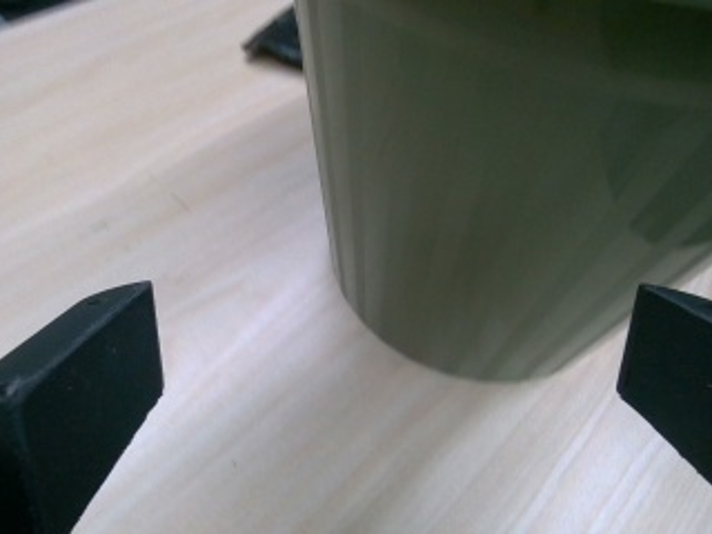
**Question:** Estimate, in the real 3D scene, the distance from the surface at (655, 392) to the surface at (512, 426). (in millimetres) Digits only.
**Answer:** 151

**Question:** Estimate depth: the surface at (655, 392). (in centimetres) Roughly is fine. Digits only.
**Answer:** 8

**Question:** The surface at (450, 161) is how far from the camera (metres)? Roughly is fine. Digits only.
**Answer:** 0.12

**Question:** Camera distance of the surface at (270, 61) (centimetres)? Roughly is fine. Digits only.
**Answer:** 38

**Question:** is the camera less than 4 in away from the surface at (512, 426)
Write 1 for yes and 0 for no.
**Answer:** 0

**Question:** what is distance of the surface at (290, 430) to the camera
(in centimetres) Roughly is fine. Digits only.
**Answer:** 22

